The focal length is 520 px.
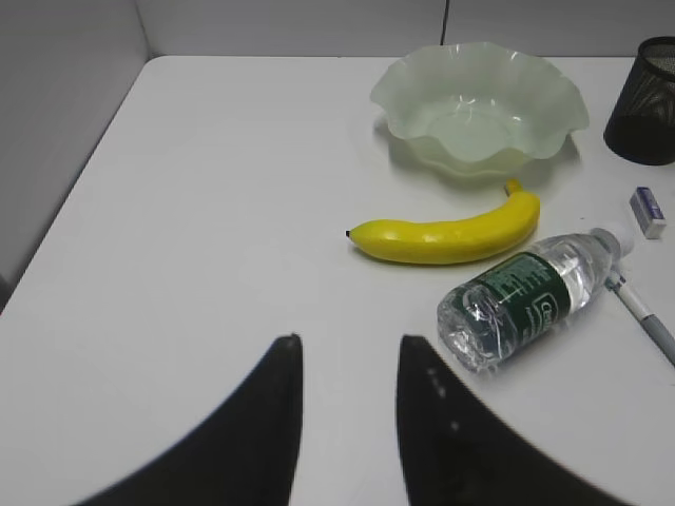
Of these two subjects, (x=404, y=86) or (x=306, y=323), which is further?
(x=404, y=86)

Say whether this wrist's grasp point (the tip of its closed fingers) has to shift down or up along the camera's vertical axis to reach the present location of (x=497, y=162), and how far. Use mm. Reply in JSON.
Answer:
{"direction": "up", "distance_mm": 99}

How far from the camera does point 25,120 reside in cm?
45.8

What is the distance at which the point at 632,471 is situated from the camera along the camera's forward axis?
33.6 centimetres

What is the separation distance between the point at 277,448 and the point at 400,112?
1.775ft

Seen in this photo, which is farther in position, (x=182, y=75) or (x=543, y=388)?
(x=182, y=75)

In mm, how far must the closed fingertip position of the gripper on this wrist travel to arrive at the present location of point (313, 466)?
250

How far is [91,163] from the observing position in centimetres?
55.5

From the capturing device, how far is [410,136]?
1.901 ft

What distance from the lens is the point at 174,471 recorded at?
0.222 ft

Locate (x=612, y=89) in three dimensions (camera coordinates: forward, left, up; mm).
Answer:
(640, -335, 177)

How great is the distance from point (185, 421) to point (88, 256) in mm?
191

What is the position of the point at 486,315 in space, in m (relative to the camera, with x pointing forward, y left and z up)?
(0.358, -0.102, -0.057)

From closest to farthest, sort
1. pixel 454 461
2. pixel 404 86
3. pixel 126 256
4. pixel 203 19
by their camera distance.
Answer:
pixel 454 461 → pixel 126 256 → pixel 404 86 → pixel 203 19

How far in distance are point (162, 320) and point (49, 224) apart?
0.177 m

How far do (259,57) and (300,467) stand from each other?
1.774ft

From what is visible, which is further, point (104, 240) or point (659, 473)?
point (104, 240)

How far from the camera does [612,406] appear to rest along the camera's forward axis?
0.365 metres

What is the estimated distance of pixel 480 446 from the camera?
0.075m

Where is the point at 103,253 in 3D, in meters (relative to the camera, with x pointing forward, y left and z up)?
(0.469, 0.210, -0.018)

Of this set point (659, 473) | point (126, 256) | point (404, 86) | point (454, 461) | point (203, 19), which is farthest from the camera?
point (203, 19)

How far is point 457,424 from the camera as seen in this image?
0.081 meters

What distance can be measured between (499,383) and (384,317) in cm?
9.7

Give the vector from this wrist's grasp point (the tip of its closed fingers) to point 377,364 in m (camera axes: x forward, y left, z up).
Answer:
(0.269, -0.027, -0.063)

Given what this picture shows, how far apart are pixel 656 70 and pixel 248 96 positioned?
43.5 centimetres

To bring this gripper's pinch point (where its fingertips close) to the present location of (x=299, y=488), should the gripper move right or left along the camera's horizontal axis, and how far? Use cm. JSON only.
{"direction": "left", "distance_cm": 2.7}

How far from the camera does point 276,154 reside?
562 mm
